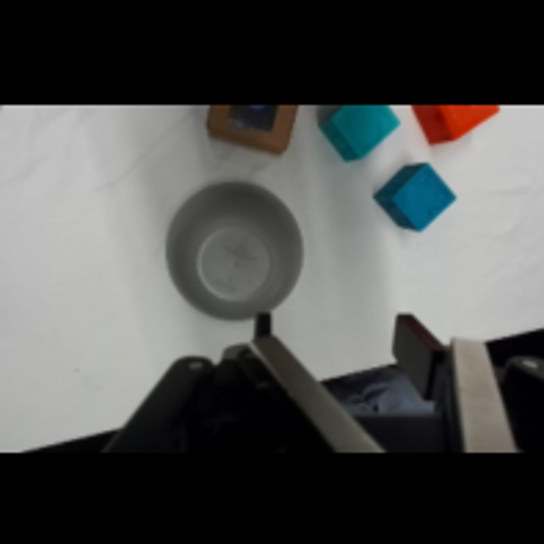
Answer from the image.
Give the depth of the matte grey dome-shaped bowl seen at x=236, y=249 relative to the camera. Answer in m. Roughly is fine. Depth: 0.40 metres.
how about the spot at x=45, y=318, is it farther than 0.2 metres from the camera yes
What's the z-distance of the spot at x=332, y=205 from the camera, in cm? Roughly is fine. The camera is 43 centimetres from the spot at x=332, y=205.
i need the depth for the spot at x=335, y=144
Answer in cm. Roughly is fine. Close to 40 centimetres.
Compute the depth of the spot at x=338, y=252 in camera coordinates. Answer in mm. Estimated at 448 millimetres.
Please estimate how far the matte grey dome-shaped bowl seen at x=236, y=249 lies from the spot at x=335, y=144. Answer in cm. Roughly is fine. About 17 centimetres, straight-line.
